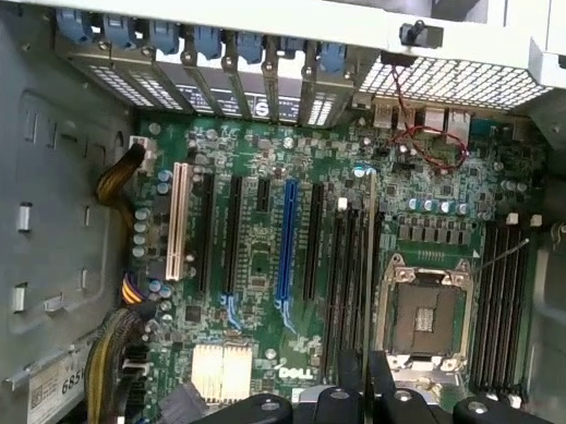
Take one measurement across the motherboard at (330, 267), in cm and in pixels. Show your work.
True size ≈ 30.4 cm
Edges: (130, 267), (509, 267)
Size in the image = 509 - 130 = 379 px
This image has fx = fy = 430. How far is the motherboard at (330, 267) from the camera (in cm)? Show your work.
Depth = focal length · true size / size in the image = 430 · 30.4 / 379 = 34.5 cm
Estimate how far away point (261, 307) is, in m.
0.338
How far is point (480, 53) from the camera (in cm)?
19.1
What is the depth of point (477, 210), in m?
0.352
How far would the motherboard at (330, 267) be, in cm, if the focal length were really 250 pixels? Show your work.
Depth = focal length · true size / size in the image = 250 · 30.4 / 379 = 20.1 cm
